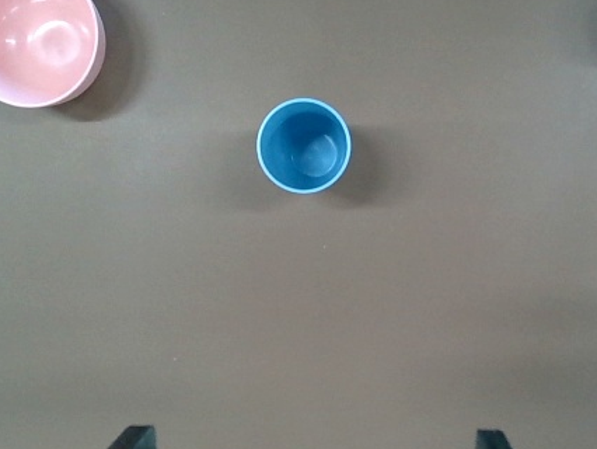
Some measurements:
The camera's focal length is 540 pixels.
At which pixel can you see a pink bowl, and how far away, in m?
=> [28, 32], 0.577 m
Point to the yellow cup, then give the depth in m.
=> I can't tell, because I don't see any yellow cup.
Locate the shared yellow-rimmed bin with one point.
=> No shared yellow-rimmed bin in view, so I can't say.
